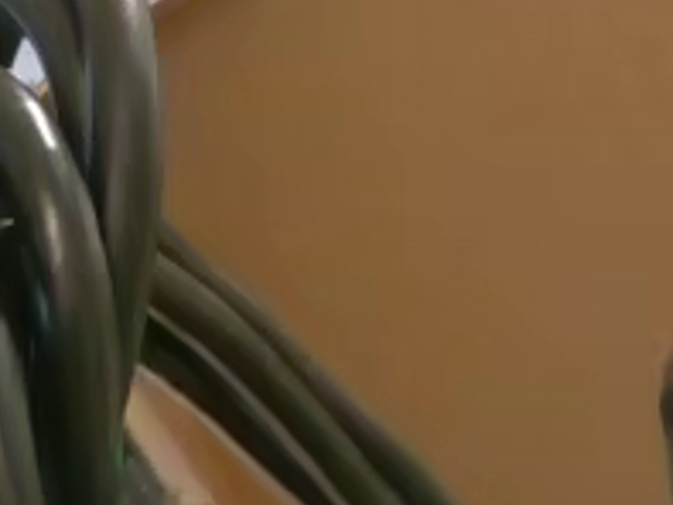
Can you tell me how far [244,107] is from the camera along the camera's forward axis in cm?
100.9

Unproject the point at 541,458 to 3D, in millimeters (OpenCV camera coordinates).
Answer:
(161, 169, 1021)

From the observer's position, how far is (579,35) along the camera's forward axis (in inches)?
36.31

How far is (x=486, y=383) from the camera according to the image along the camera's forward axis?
1.02m

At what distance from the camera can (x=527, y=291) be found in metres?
0.99

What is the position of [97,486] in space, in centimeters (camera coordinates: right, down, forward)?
(-1.7, 1.6, 7.8)

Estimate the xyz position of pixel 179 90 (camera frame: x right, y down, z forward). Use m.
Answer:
(-0.144, -0.149, 1.023)

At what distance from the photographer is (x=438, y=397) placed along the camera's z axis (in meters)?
1.03

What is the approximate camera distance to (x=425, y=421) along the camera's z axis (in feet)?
3.41

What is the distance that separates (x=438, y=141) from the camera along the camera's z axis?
0.97 m

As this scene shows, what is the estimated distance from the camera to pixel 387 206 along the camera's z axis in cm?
99.7

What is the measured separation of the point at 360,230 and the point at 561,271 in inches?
6.44

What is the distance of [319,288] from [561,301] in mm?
200

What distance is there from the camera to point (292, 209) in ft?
3.36
